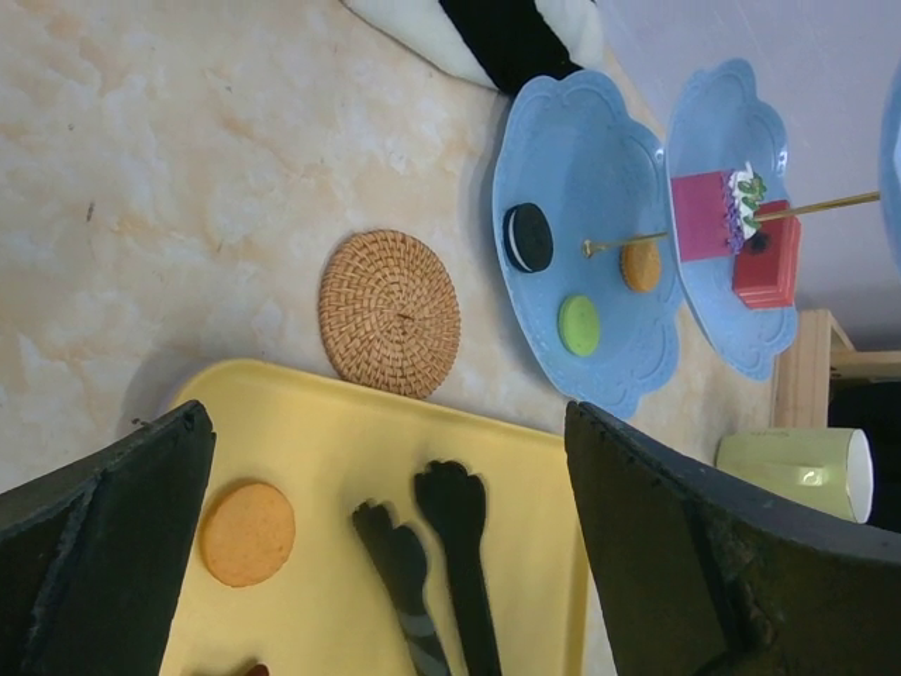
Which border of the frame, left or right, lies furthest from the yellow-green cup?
Left
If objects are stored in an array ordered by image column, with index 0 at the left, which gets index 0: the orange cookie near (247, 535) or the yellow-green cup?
The orange cookie
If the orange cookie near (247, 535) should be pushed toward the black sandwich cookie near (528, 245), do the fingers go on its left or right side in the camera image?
Left
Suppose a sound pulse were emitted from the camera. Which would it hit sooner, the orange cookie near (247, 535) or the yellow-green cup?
The orange cookie
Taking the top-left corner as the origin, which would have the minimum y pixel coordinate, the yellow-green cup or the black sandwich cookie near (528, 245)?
The black sandwich cookie
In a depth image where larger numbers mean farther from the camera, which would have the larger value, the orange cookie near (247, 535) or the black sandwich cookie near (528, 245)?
The black sandwich cookie
